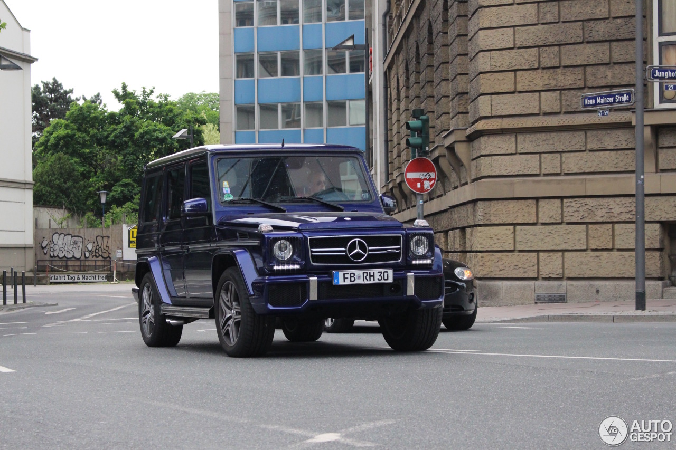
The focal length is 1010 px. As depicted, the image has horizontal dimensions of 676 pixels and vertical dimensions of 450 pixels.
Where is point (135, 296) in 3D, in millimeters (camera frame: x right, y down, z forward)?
(-2330, 828, 11703)

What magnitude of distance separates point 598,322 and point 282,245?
8.32 meters

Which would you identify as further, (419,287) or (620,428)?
(419,287)

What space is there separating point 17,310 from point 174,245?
15.9 meters

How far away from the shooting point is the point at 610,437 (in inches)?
193

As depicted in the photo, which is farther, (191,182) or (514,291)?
(514,291)

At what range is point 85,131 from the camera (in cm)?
7181

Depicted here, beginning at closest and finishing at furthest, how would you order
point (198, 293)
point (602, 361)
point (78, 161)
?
1. point (602, 361)
2. point (198, 293)
3. point (78, 161)

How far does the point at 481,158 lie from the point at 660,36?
4.07 m

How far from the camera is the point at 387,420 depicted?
5.39 meters

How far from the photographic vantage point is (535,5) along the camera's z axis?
19594 millimetres

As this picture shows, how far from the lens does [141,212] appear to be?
12.0 m

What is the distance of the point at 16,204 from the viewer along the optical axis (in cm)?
4656

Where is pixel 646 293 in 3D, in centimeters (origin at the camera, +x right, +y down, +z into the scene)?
(573, 126, 1883)

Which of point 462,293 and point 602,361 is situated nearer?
point 602,361

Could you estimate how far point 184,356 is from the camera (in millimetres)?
9703

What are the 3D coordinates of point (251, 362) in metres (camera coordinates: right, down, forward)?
(-0.73, 1.17, 8.62)

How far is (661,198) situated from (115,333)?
10314 mm

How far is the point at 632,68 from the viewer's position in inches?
760

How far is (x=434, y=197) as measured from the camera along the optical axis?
25.6 metres

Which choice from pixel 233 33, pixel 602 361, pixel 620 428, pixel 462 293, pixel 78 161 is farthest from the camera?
pixel 78 161

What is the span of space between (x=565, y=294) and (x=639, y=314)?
3.95m

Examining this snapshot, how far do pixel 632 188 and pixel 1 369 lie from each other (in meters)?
13.4
